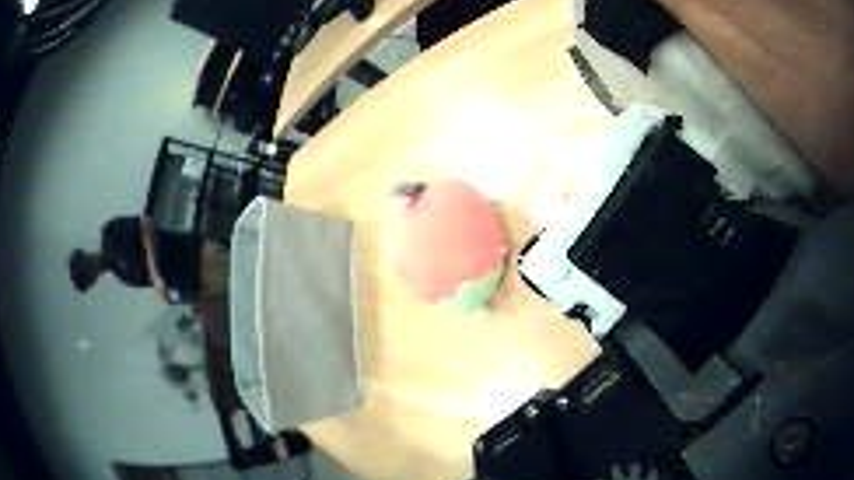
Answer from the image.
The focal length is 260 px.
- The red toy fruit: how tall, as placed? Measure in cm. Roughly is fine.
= 9
